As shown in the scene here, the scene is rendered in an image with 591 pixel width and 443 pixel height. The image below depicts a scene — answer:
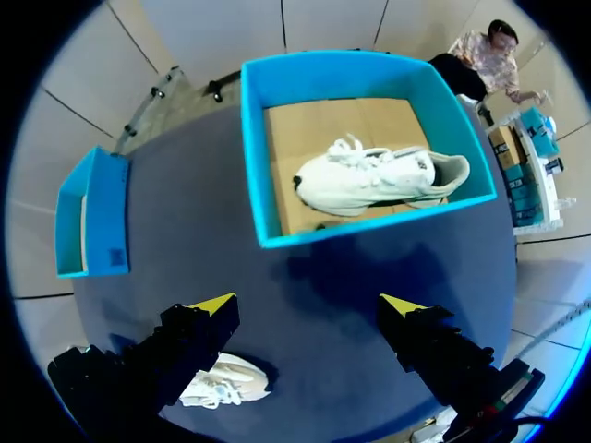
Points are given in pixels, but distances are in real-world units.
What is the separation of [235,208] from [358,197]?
217mm

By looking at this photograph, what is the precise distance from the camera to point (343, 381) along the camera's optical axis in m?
0.306

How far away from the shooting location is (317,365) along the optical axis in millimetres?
310

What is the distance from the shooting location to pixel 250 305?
322mm

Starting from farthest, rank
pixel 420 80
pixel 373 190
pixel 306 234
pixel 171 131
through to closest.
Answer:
pixel 171 131 → pixel 420 80 → pixel 373 190 → pixel 306 234

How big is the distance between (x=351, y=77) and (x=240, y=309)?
493mm

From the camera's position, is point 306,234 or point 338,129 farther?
point 338,129

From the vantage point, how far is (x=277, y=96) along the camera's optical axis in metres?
0.324

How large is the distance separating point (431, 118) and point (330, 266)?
382mm

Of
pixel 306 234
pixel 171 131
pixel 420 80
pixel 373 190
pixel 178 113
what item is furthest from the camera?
pixel 178 113

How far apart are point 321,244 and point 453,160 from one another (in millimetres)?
275

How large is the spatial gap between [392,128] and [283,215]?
29.9cm

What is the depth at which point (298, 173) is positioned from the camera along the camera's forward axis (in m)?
0.285

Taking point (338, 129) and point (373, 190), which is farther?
point (338, 129)

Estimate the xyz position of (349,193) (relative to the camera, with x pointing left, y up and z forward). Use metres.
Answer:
(-0.057, 0.047, 0.267)

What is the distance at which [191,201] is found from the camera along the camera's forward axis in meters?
0.340

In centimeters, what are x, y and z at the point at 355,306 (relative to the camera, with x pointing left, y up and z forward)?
(-8.4, -14.5, 32.4)

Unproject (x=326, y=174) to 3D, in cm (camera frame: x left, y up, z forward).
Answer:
(-2.5, 7.4, 27.0)

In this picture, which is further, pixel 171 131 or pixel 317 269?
pixel 171 131

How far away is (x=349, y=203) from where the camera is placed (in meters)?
0.282

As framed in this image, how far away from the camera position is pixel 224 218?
337mm

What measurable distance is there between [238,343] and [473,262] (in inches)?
21.54

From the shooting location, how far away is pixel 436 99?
27.1 cm
